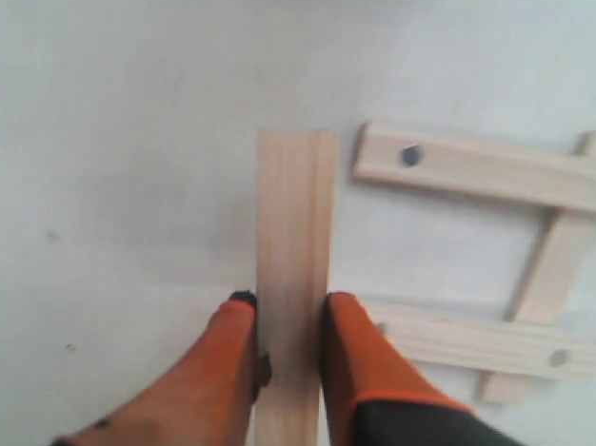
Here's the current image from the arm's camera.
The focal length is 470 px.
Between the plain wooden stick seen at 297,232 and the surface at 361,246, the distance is 0.08 m.
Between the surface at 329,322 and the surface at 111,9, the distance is 0.12 m.
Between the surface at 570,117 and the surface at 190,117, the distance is 0.14 m.
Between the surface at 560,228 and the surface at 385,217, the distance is 0.07 m.
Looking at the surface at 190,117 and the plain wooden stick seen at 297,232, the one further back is the surface at 190,117.
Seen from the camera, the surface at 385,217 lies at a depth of 0.18 m.
